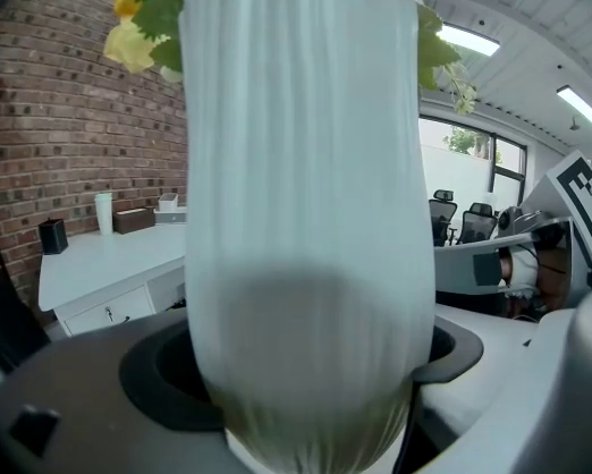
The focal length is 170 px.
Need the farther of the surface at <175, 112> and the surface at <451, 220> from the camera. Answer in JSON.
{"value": "surface at <451, 220>"}
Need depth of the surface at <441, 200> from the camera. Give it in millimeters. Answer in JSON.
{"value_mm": 2124}
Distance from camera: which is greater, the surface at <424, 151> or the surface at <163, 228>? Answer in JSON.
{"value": "surface at <424, 151>"}
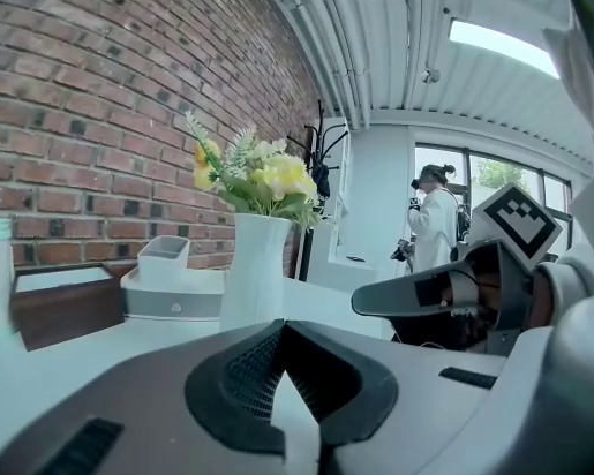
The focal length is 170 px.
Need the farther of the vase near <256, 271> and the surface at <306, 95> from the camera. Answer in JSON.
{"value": "surface at <306, 95>"}
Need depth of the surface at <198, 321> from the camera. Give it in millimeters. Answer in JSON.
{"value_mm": 319}
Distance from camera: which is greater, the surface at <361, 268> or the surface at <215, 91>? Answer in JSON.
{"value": "surface at <361, 268>"}
